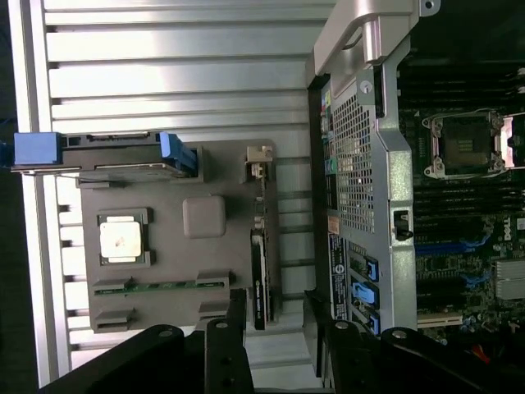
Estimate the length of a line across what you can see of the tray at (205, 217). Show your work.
True size ≈ 18.4 cm
Opposite edges: (84, 242), (249, 229)
Size in the image = sqrt((249 - 84)^2 + (242 - 229)^2) = 166 px
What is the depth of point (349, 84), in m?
0.270
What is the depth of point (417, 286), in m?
0.370
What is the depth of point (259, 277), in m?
0.295
